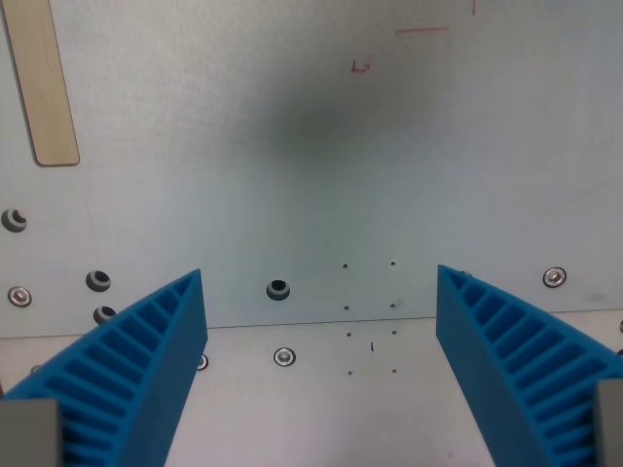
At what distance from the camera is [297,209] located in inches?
18.16

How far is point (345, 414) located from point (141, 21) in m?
0.372

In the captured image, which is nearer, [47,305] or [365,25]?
[365,25]

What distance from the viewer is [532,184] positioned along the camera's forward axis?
45.9 cm

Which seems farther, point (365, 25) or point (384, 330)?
point (384, 330)

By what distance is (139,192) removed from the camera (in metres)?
0.452

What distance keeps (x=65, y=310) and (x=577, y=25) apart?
0.447 m

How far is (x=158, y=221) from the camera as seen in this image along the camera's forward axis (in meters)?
0.463

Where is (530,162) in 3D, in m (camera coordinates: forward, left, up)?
(0.452, -0.165, 0.064)

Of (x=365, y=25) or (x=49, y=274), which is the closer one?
(x=365, y=25)

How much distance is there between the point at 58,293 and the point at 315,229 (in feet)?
0.714

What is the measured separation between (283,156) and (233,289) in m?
0.122

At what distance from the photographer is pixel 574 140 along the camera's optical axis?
0.445 metres

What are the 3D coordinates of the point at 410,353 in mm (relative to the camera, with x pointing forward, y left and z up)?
(524, -86, -94)

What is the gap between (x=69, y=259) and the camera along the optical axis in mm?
475

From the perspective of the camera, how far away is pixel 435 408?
0.550 m

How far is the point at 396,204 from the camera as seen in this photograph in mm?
462

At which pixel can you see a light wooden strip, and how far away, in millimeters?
[41, 83], 415 millimeters

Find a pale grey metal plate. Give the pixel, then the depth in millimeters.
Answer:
[321, 165], 447 millimeters
